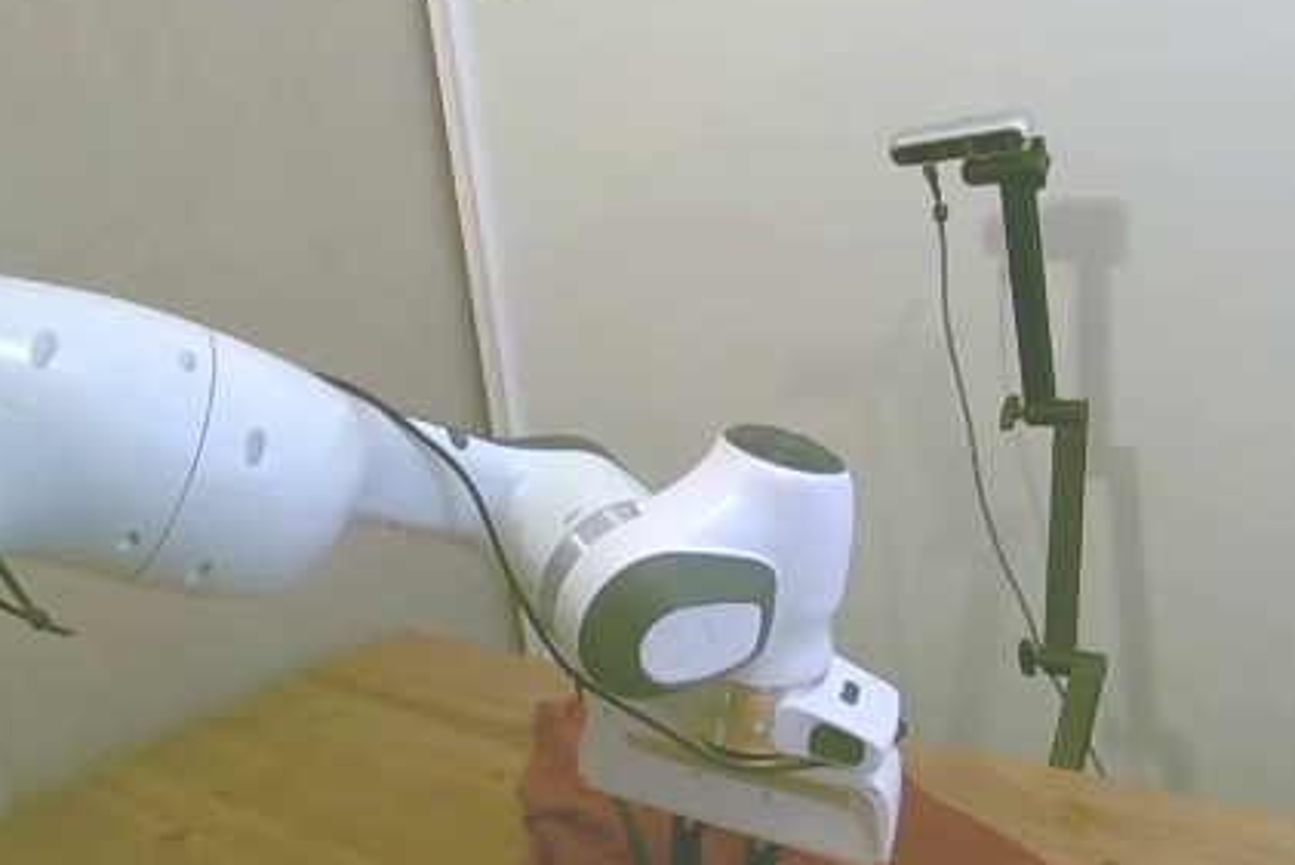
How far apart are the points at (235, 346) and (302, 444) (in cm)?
4.8
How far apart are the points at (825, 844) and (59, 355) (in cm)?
50.6
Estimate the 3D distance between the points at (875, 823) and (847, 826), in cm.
1.8
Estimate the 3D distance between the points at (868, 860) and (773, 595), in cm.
19.7
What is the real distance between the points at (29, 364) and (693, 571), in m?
0.314
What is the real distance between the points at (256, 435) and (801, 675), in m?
0.340
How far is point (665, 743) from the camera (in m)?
0.741
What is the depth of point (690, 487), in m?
0.630
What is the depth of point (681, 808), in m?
0.752
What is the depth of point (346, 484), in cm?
50.8
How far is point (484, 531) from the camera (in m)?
0.683
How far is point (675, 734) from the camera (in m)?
0.733
